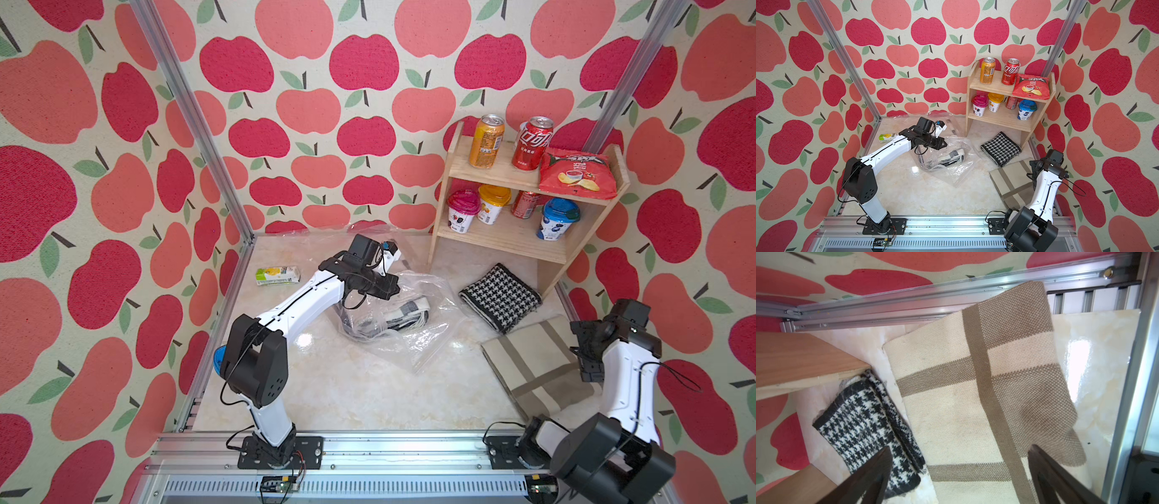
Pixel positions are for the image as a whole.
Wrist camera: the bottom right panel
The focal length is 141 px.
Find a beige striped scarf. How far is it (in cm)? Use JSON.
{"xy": [952, 415], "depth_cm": 21.0}
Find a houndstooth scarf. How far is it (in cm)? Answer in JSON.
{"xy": [861, 421], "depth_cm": 25.6}
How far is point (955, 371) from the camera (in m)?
0.20
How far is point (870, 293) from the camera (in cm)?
27.8
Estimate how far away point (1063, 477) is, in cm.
6.8
